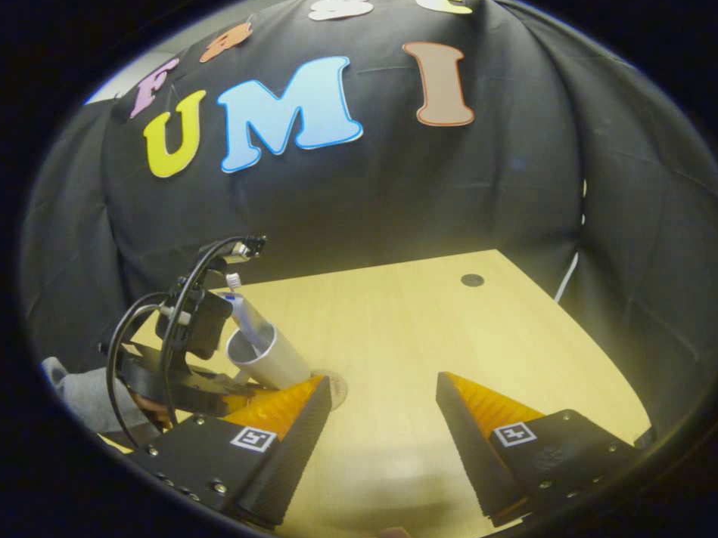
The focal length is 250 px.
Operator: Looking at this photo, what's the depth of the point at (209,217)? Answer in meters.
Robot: ~0.597 meters
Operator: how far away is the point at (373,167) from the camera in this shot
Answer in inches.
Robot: ~20.4 inches
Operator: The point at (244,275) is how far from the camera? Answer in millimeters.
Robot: ~691 millimeters
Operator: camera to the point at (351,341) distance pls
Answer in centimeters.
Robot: ~41.0 centimeters
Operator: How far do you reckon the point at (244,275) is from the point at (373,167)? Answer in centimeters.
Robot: ~50.8 centimeters
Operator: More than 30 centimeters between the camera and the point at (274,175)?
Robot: yep
